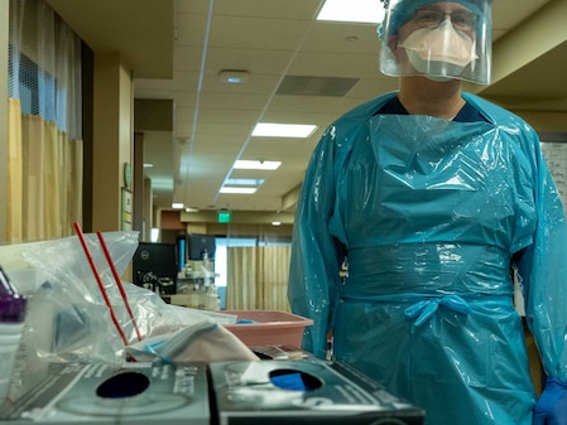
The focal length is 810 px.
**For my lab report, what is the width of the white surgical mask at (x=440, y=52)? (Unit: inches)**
4.9 inches

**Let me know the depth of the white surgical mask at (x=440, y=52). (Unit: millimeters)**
1330 millimeters

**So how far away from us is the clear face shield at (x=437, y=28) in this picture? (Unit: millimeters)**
1342 millimeters

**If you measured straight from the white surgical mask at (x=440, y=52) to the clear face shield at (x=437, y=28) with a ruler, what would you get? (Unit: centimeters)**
4.5 centimeters

